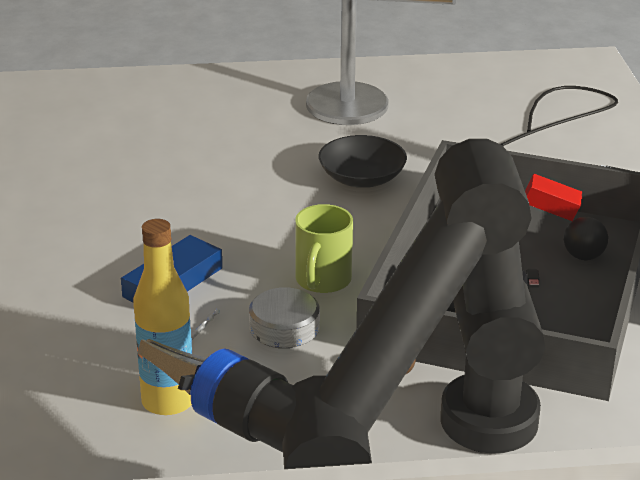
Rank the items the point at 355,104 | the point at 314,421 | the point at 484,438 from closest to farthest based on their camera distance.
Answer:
the point at 314,421, the point at 484,438, the point at 355,104

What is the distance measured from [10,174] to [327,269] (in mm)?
539

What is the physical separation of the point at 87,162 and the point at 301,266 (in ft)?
1.46

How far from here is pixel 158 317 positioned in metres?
1.50

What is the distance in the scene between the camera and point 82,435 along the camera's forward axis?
60.67 inches

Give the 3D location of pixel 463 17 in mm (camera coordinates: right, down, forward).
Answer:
(439, -680, 4302)

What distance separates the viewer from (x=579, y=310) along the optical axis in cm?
173.7

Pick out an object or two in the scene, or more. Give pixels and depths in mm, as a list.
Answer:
- ball [585,238]: 1795 mm

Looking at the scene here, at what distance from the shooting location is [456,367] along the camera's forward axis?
1639 millimetres

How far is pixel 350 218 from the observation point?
5.762 feet

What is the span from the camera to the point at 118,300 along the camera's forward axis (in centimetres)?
175.5

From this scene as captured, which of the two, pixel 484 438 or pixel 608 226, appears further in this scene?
pixel 608 226

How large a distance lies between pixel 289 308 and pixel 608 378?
382mm

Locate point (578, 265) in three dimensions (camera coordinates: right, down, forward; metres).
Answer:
(0.334, 0.033, 1.821)

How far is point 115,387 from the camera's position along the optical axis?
63.43 inches

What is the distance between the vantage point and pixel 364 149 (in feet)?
6.71

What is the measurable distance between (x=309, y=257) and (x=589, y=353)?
0.36 meters

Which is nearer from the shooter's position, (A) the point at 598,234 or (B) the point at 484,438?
(B) the point at 484,438
